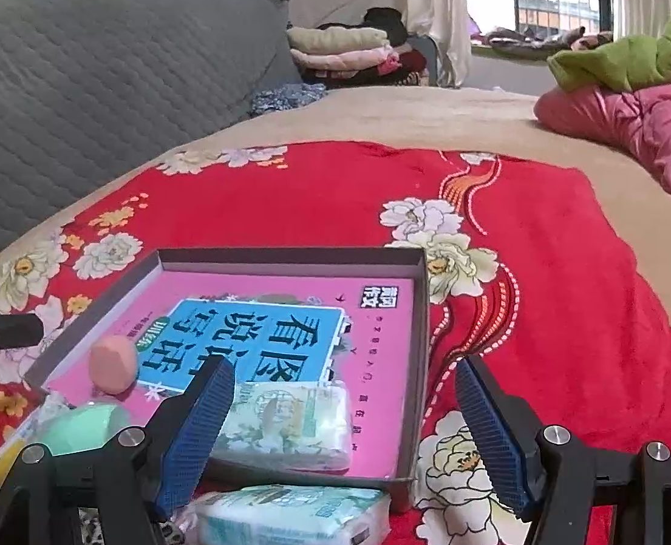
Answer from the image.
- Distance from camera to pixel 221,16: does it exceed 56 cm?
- yes
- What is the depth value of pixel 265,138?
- 91.2 cm
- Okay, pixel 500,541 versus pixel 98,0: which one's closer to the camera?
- pixel 500,541
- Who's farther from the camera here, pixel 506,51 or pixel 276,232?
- pixel 506,51
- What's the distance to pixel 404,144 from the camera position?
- 75.4 cm
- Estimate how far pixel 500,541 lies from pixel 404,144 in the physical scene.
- 74.6 cm
